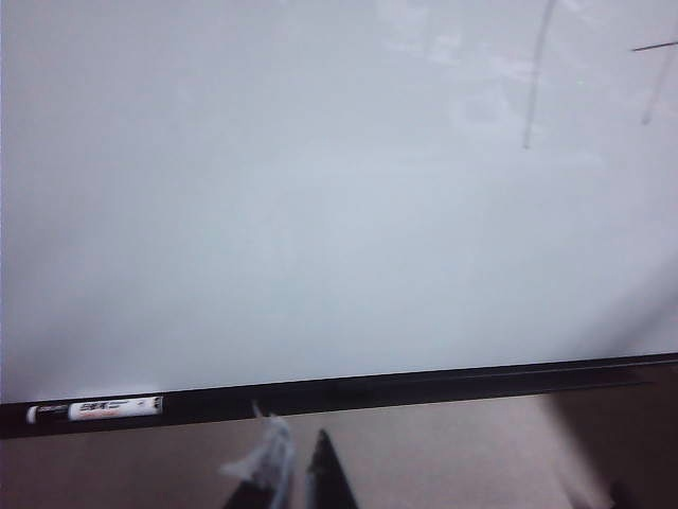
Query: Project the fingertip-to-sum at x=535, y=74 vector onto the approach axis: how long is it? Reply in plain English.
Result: The forward offset of the sum at x=535, y=74 from the gripper's fingertips along the tool axis is 31 cm.
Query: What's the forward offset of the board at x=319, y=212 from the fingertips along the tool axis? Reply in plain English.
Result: To be level with the board at x=319, y=212, the gripper must still advance 28 cm.
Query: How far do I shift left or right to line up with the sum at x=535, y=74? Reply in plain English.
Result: Compared with the fingertips, the sum at x=535, y=74 sits off to the side by 14 cm to the right.
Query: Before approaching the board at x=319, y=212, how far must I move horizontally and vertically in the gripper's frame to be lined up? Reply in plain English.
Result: The in-plane displacement from the gripper axis to the board at x=319, y=212 amounts to 2 cm to the left and 7 cm down.
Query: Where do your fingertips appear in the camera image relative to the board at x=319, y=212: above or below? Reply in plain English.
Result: The fingertips appear below the board at x=319, y=212 in the camera image.
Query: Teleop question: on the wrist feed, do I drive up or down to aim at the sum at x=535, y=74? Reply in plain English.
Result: For the jaws to point directly at the sum at x=535, y=74, the camera frame direction is up.
